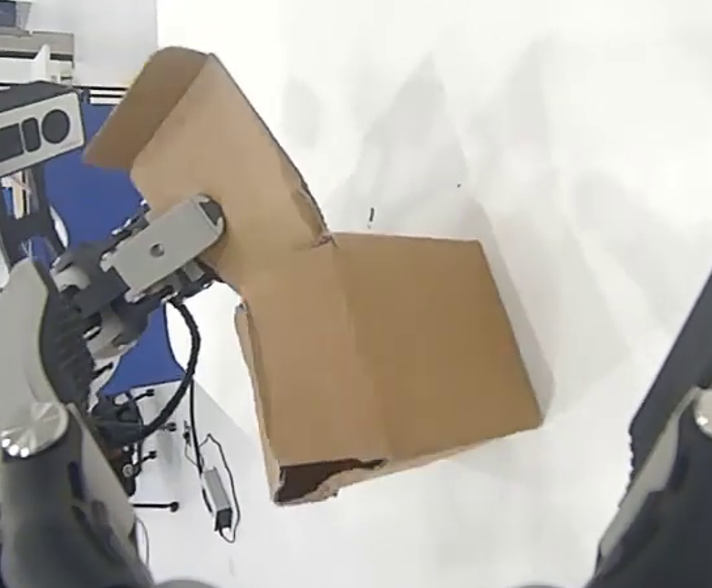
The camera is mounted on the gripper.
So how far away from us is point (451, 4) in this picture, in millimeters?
~272 mm.

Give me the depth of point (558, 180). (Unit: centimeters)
~23.2 cm.

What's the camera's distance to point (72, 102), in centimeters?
~31.5 cm.

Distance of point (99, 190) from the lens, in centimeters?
~136.3 cm.

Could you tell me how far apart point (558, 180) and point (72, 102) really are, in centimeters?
~24.4 cm.

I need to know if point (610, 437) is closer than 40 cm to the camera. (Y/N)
Y.

